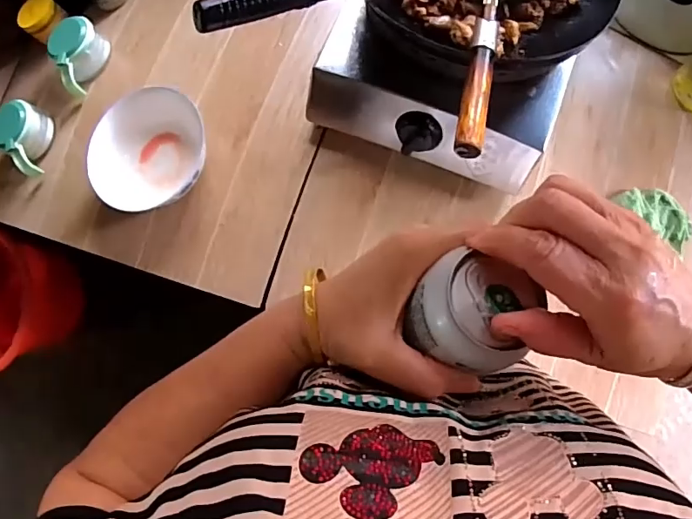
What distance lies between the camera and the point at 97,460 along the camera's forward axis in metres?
0.31

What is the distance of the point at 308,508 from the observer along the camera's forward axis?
18.0 cm

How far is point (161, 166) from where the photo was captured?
742 mm

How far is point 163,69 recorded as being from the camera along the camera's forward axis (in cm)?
75.2

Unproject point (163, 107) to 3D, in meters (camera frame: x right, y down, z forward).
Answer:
(-0.254, -0.216, 0.695)

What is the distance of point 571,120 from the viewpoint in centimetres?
72.0

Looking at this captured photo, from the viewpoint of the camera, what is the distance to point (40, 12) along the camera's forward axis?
0.68m

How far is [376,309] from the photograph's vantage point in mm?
279

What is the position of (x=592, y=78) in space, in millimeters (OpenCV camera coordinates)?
(364, -296, 734)

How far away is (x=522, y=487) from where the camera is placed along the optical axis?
0.19m

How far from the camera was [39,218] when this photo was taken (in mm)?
729

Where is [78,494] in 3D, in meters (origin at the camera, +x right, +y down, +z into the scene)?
(-0.179, 0.140, 0.292)
